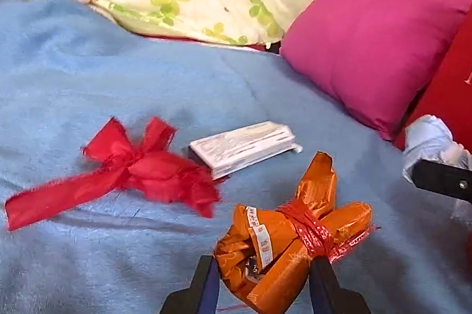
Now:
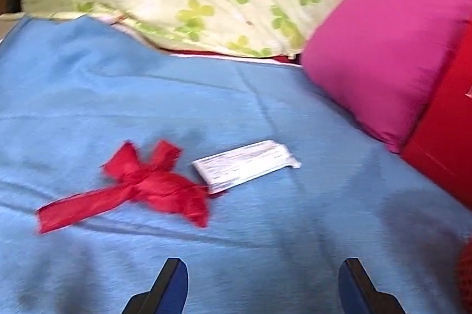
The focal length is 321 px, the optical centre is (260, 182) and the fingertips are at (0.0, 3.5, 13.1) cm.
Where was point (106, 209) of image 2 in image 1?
[91, 198]
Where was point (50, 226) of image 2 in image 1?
[21, 221]
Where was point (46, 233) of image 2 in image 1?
[15, 230]
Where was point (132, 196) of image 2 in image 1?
[121, 182]
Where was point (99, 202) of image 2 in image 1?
[83, 189]
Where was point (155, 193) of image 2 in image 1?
[152, 177]
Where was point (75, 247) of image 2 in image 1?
[53, 247]
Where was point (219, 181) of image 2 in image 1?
[222, 165]
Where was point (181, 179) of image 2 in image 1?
[181, 161]
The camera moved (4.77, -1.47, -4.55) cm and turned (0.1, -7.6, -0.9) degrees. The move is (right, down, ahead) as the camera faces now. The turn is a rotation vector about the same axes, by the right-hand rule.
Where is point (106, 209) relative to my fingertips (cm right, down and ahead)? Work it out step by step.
In image 1: (91, 198)
Lens distortion: large, but it mostly cancels out here
With the camera's turn undone = (91, 198) rotated by (-0.1, 7.6, 0.9) degrees = (142, 195)
Parallax in x = 142 - 106 = 36 px
Pixels from centre = 142 - 260 = -118 px
Depth = (focal length * move right - pixels from centre * move ahead) / parallax = (321 * 4.77 - (-118) * (-4.55)) / 36 = (1531.17 - 536.9) / 36 = 994.27 / 36 = 27.6 cm
Right of the camera ~ -14.5 cm
Down from the camera ~ 2.5 cm
From the fingertips = (right, down, depth) - fingertips = (-14.5, 2.5, 27.6) - (0.0, 3.5, 13.1) = (-14.5, -1.0, 14.5) cm
Between the fingers? no
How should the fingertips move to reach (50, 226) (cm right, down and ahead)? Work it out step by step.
In image 1: (21, 221)
Lens distortion: too large to triangulate
Depth by eye ~ 24.6 cm
Right of the camera ~ -19.1 cm
Down from the camera ~ 4.0 cm
From the fingertips = (right, down, depth) - fingertips = (-19.1, 4.0, 24.6) - (0.0, 3.5, 13.1) = (-19.1, 0.5, 11.5) cm
Between the fingers? no
